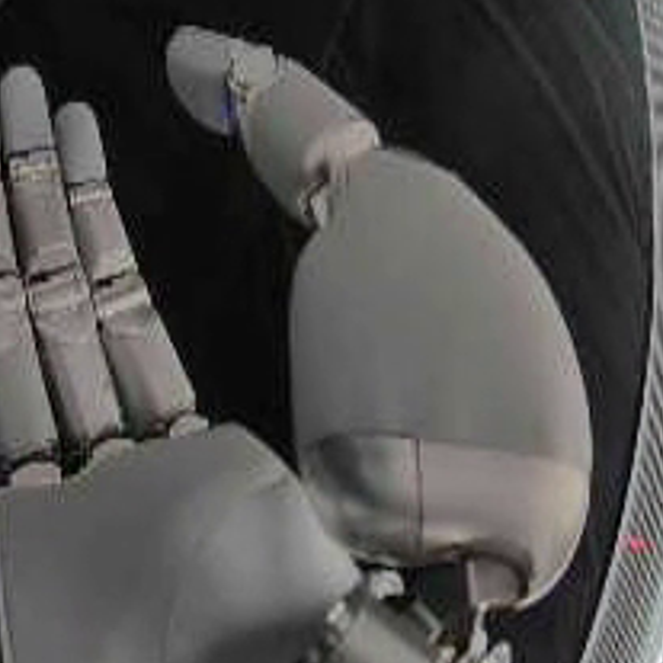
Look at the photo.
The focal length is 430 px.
Seen from the camera, the surface at [478, 40] lies at a depth of 80.4 centimetres.
Measured from the camera, the closer of the surface at [363, 27] and the surface at [510, 52] is the surface at [363, 27].
The surface at [562, 206] sits deeper in the scene than the surface at [469, 136], by 15.8 centimetres.
